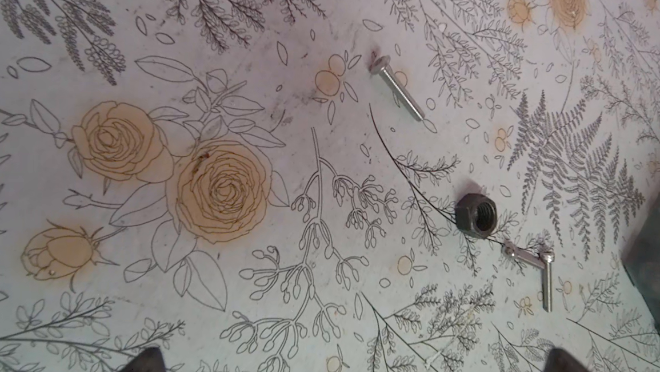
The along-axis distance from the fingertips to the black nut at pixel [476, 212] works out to five inches.
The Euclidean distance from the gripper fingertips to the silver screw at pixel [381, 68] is five inches.
